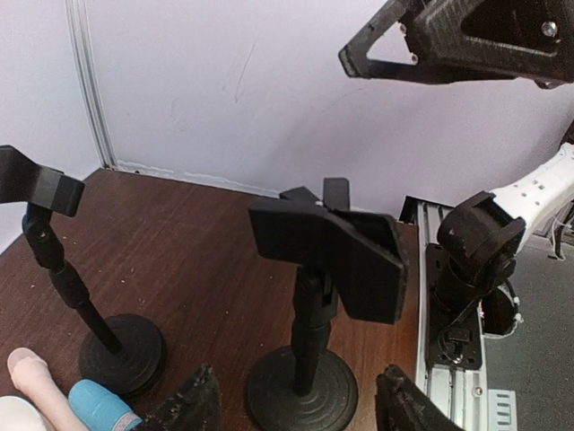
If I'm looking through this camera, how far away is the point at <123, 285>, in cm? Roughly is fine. 36 cm.
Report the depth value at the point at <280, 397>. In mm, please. 250 mm.
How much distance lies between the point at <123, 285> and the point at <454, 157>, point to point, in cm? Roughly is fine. 55 cm.
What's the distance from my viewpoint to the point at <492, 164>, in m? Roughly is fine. 0.43 m.
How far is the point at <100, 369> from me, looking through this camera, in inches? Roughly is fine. 10 in.
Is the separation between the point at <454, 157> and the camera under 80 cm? Yep.
